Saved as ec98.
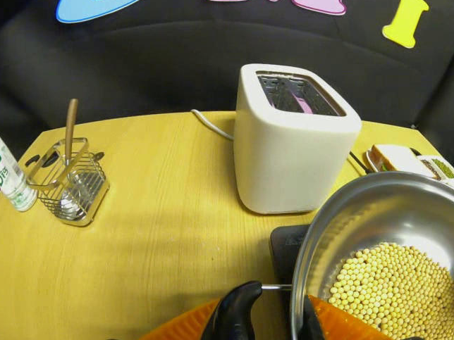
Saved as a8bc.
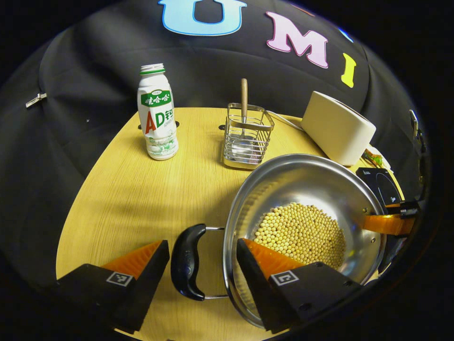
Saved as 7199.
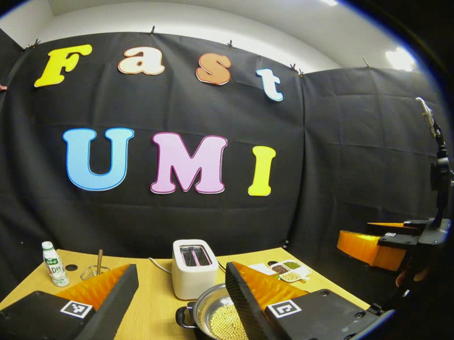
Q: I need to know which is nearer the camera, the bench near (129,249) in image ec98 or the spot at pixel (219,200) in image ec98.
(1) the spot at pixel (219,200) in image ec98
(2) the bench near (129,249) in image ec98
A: (2)
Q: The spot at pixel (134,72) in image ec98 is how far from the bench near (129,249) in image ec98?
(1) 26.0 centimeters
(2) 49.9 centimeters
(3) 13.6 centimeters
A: (2)
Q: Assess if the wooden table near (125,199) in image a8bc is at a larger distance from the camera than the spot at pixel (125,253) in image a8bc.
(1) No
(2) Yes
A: (2)
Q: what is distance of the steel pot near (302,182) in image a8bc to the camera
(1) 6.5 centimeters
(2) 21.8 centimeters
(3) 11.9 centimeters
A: (2)
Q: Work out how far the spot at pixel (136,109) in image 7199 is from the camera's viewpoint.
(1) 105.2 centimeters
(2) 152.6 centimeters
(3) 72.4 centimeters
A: (3)
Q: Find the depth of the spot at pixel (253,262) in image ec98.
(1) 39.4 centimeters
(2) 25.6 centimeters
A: (2)
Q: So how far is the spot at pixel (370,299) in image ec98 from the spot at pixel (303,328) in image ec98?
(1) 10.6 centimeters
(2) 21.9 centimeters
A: (1)
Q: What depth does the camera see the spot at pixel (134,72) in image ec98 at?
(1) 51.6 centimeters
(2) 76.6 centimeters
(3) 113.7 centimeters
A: (1)
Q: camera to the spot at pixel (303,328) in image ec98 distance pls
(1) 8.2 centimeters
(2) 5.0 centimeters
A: (1)
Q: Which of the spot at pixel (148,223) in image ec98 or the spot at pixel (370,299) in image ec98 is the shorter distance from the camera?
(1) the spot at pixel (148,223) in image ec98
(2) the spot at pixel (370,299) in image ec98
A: (2)
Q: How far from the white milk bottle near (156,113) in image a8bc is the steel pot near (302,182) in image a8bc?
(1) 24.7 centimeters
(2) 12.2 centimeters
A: (1)
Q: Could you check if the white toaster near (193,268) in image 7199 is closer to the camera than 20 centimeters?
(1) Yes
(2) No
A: (2)
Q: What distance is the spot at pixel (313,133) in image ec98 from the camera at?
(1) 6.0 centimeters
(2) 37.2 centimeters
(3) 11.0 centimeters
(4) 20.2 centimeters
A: (4)
